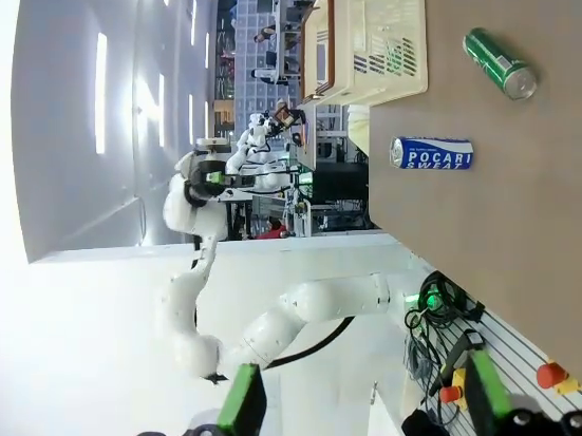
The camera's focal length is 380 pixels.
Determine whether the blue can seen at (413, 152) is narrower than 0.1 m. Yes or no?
yes

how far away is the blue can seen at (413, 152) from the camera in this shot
57.1 cm

